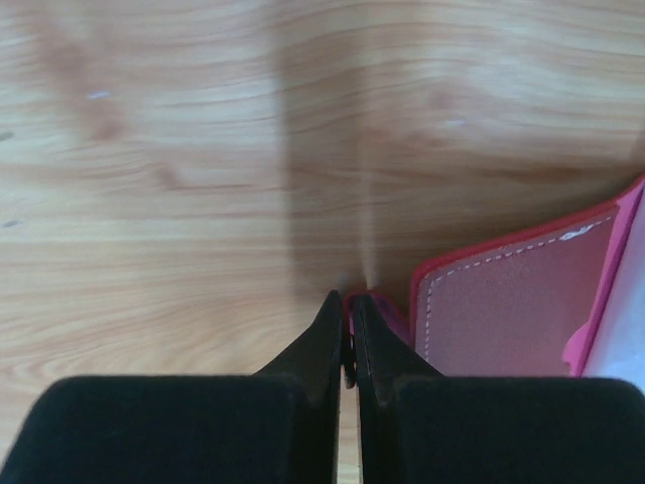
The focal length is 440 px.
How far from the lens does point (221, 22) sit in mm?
103

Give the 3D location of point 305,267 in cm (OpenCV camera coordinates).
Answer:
(-0.5, 0.8, 14.5)

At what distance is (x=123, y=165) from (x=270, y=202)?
0.042 m

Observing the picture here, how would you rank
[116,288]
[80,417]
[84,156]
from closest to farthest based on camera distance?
[80,417]
[84,156]
[116,288]

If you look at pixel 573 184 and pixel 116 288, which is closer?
pixel 573 184

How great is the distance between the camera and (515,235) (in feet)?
0.431

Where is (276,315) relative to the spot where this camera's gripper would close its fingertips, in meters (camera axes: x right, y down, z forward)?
(-0.027, 0.006, 0.010)

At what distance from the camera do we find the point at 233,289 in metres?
0.152

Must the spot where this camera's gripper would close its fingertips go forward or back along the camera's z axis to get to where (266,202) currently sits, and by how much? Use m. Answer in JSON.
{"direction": "back", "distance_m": 0.018}

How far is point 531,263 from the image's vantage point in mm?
133

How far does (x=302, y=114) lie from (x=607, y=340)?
0.420 feet

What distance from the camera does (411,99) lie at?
111 millimetres

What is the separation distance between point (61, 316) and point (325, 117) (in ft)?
0.400

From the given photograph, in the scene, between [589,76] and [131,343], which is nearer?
[589,76]

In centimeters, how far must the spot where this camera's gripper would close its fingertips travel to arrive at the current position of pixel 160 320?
7.1

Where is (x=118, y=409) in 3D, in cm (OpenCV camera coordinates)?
(-1.5, 1.3, 3.3)

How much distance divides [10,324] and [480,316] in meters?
0.170

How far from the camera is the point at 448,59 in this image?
0.342 ft

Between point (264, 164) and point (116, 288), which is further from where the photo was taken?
point (116, 288)

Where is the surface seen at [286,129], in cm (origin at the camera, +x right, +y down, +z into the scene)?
(-0.9, -3.0, 11.7)

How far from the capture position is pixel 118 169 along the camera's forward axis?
0.417 feet

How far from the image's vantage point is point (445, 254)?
13.8 cm

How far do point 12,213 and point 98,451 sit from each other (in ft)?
0.439

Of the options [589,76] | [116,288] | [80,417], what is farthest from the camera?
[116,288]

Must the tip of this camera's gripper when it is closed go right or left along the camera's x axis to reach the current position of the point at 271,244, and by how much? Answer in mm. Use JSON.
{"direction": "left", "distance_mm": 27}

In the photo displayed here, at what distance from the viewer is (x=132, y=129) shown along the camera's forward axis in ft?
0.393

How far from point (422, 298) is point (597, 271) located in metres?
0.057
